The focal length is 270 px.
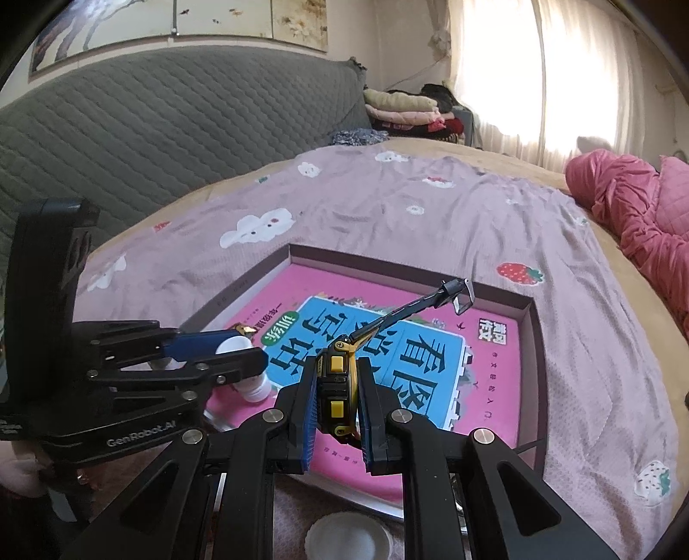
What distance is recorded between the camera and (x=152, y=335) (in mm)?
141

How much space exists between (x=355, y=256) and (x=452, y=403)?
0.190m

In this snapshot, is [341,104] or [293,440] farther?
[341,104]

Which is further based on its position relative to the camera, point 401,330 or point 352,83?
point 352,83

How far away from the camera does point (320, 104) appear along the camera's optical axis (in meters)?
1.102

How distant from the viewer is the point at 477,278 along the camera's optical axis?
309 mm

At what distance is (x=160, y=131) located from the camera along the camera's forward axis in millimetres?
530

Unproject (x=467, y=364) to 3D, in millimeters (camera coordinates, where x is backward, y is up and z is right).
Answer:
(-205, -59, 110)

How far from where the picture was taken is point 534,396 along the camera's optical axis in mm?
152

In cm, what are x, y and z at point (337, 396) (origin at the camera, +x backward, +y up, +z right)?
(-9.6, -3.8, -0.1)

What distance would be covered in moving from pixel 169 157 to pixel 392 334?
78.4 centimetres

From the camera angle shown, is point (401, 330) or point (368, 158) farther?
point (368, 158)

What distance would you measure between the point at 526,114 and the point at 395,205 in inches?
96.20

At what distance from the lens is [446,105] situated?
1711 millimetres

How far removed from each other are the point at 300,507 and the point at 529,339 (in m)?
0.235

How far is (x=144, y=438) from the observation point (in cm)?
7.1

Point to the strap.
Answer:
[405, 310]

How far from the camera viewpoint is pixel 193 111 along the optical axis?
0.598 meters
